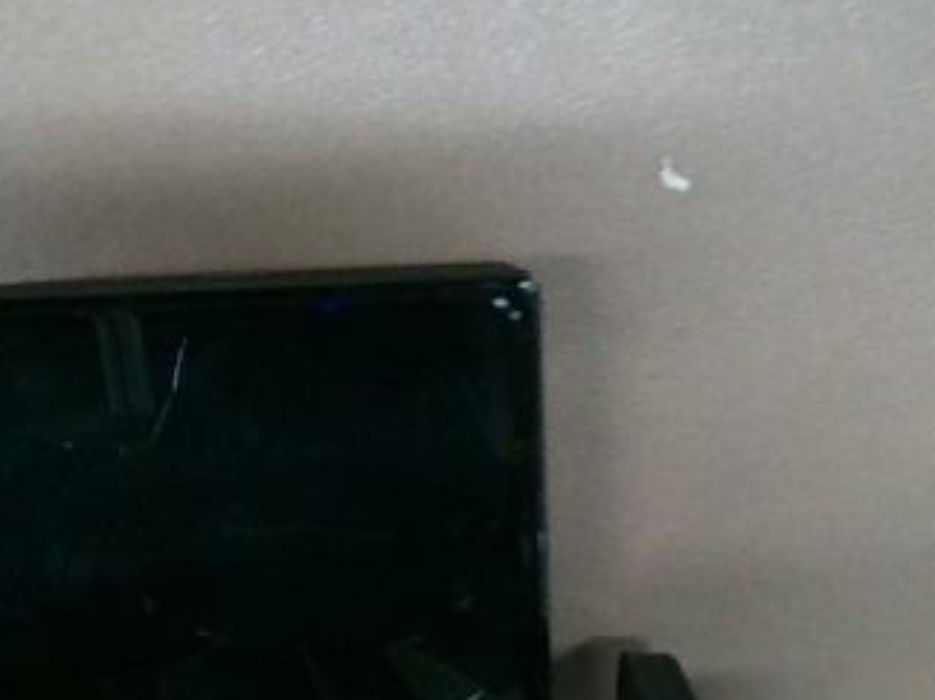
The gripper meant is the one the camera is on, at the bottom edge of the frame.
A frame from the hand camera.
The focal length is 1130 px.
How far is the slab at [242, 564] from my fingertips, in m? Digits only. 0.040
